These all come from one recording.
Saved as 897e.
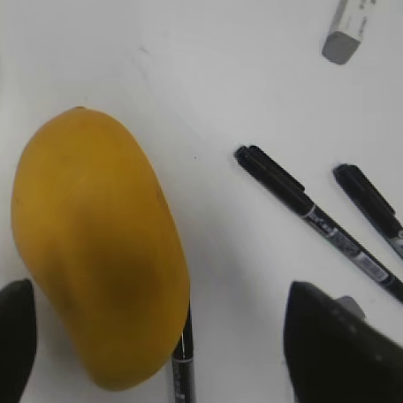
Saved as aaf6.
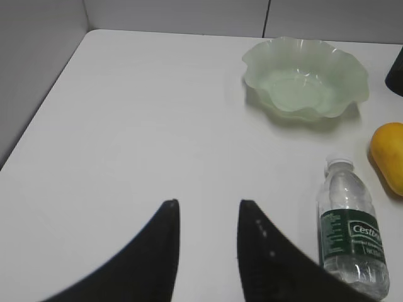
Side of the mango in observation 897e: left.
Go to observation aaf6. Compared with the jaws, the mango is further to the right in the image.
